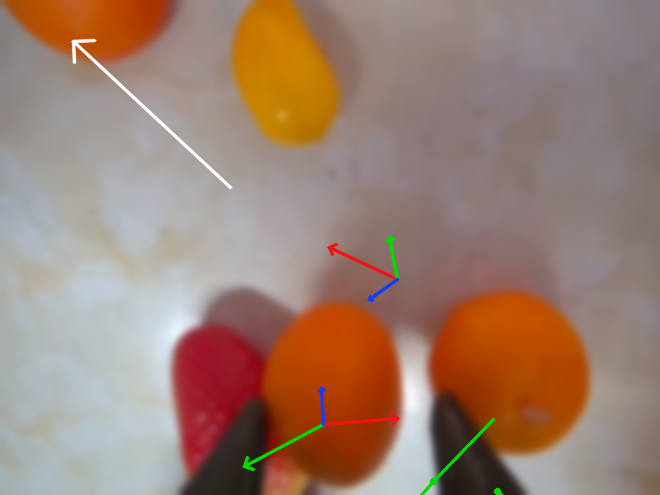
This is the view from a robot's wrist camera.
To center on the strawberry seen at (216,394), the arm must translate left.
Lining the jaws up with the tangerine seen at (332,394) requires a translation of 0.5 centimeters left and 1.4 centimeters up.
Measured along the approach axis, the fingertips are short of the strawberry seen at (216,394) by 0.9 centimeters.
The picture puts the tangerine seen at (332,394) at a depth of 8.6 centimeters.
